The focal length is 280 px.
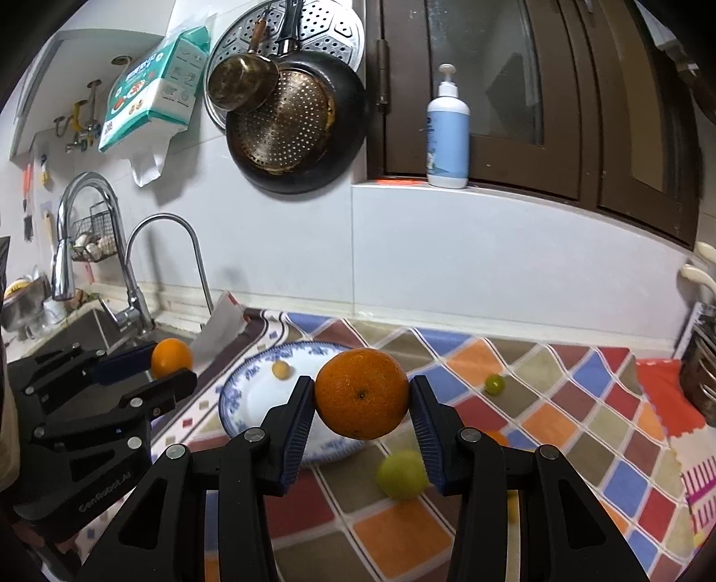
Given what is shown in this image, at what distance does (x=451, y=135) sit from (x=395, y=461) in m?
0.38

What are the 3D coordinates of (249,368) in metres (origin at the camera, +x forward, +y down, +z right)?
(0.369, 0.087, -0.162)

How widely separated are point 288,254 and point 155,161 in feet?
1.04

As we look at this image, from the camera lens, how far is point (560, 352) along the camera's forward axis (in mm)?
348

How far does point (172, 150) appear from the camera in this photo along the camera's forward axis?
384 mm

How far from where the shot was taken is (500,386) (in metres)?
0.32

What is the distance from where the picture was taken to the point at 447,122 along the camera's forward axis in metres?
0.29

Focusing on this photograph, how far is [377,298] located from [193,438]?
331 millimetres

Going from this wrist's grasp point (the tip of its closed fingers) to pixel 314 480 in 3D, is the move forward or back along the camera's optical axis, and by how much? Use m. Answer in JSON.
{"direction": "forward", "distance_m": 0.103}

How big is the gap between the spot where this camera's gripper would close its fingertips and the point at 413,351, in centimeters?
28.9

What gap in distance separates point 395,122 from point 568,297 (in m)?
0.39

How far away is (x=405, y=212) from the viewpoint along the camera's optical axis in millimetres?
359

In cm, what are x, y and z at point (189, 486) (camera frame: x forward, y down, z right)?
(5.5, 5.1, -4.9)

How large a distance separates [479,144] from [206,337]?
0.52 meters

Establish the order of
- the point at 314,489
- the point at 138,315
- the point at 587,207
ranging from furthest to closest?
the point at 138,315 → the point at 587,207 → the point at 314,489

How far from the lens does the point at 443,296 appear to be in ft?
1.31

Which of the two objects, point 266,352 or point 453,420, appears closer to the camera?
point 453,420

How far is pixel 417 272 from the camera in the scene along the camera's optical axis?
395mm

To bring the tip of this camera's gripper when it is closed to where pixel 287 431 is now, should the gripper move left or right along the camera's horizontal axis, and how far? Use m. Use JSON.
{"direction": "left", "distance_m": 0.025}

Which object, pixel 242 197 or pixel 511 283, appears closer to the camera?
pixel 511 283

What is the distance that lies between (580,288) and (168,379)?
1.652 ft

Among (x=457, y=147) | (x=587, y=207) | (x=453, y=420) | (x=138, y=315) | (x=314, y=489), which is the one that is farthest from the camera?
(x=138, y=315)

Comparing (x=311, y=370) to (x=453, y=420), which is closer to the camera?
(x=453, y=420)

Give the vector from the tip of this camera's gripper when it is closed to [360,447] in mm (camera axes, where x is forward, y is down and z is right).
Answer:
(132, 108, -2)

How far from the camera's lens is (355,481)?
0.23 metres

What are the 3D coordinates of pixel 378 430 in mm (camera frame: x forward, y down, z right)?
(106, 50, 7)

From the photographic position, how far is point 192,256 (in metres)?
0.49
